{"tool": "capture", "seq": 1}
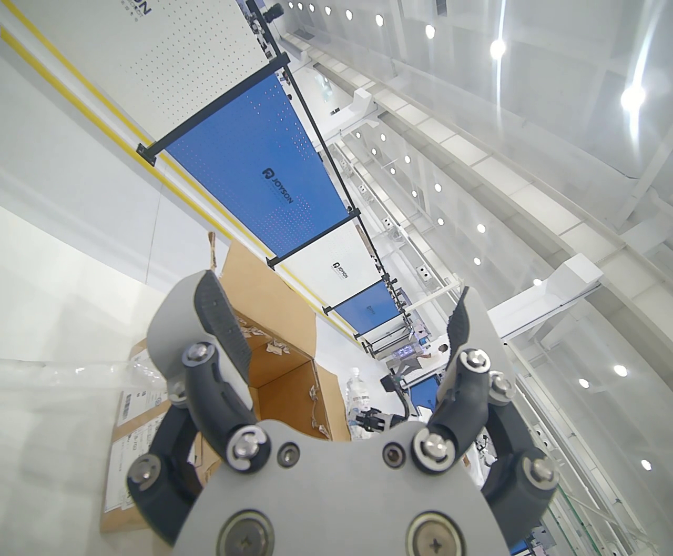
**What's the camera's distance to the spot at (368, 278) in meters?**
3.71 metres.

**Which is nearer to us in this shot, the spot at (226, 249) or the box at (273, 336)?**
The box at (273, 336).

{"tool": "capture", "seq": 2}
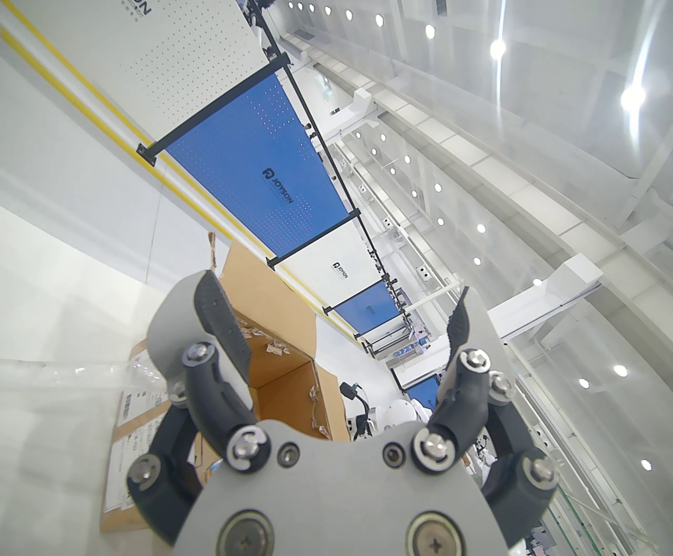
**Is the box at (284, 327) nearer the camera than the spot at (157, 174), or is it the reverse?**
The box at (284, 327).

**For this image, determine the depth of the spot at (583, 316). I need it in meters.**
6.48 metres.

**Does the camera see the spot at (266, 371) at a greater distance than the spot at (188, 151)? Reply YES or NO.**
NO.

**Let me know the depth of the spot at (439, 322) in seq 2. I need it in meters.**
8.11 metres.

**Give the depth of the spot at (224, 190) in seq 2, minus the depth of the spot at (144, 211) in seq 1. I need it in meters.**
0.65 metres.

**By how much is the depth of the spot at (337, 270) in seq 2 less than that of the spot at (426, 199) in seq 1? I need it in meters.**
6.01 metres.

